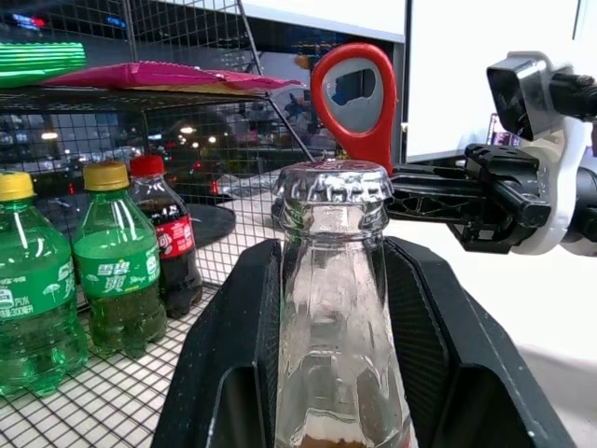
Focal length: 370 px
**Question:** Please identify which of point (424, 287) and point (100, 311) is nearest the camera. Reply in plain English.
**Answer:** That's point (424, 287).

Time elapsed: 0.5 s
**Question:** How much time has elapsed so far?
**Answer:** 0.5 s

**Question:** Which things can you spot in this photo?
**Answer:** A clear glass bottle with a cap, dark gripper jaws, a red-handled tool, another robot arm, three plastic drink bottles and a wire rack.

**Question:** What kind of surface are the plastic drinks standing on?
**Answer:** A wire grid shelf

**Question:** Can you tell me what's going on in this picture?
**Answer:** A gripper holds a capped glass bottle while another robot arm holds a red-handled tool near its top, with drinks on a wire rack to the left.

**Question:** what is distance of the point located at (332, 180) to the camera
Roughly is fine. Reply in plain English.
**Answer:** About 9 centimeters from the camera.

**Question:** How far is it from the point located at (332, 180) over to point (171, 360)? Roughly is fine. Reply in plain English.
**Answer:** They're about 27 centimeters apart.

